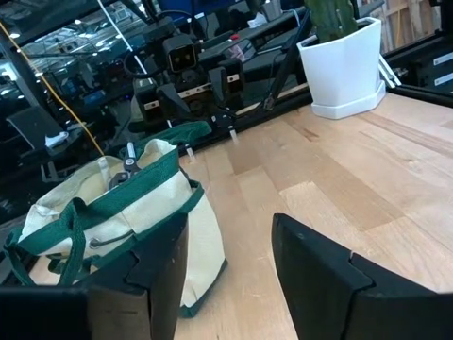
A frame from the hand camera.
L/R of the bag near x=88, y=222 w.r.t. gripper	left
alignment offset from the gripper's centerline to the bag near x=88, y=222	left by 108mm, down by 74mm
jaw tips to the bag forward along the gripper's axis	135mm
